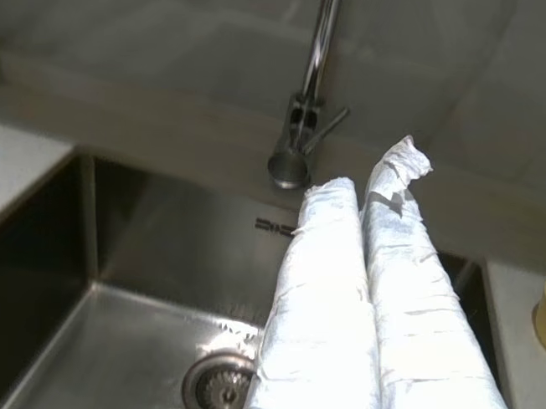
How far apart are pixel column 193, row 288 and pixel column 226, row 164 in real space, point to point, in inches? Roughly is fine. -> Roughly 7 inches.
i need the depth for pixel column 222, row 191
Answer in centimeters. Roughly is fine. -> It's 66 centimeters away.
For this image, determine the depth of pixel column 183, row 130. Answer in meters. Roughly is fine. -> Close to 0.71 meters.
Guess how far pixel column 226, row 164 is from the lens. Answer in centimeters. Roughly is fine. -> Around 68 centimeters.
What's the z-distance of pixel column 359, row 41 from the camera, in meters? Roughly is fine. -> About 0.64 meters.
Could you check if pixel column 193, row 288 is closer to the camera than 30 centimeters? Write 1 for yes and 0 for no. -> 0
